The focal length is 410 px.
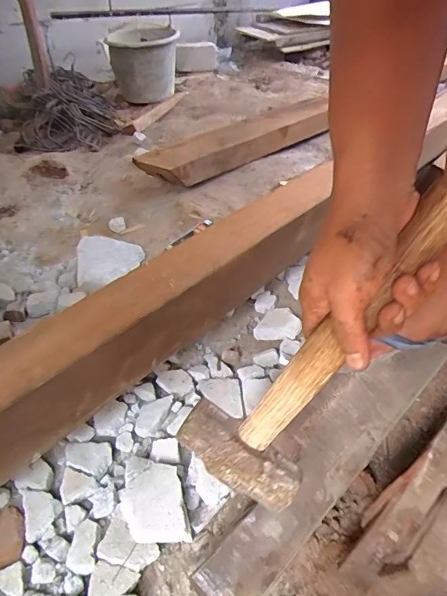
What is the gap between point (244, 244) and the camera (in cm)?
52.6

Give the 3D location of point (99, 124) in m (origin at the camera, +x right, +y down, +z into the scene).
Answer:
(-0.414, -0.580, 1.386)

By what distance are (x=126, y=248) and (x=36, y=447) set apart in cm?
45.3

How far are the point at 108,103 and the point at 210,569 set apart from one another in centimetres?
148.2

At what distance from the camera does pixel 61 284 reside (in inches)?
30.55

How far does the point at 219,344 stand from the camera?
690mm

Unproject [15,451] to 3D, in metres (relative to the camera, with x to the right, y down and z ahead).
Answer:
(-0.199, 0.146, 0.394)

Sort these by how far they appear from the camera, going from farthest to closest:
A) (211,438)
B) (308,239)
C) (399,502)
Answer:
(308,239), (399,502), (211,438)

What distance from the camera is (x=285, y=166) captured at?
112.4 cm

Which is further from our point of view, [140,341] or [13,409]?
[140,341]

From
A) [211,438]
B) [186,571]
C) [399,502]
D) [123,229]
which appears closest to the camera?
[211,438]

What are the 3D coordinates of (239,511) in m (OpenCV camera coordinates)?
(0.019, 0.251, 0.487)

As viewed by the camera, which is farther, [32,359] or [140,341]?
[140,341]

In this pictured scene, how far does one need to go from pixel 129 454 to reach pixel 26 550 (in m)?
0.145

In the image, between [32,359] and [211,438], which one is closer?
[211,438]

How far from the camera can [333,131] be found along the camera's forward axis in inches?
10.34

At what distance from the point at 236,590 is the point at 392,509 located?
162mm

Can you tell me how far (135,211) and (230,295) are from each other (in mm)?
491

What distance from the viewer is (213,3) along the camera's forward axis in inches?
86.38

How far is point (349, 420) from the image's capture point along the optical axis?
496 mm

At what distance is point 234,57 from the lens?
85.77 inches

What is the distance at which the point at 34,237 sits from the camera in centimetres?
91.6

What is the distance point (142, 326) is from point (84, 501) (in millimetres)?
228
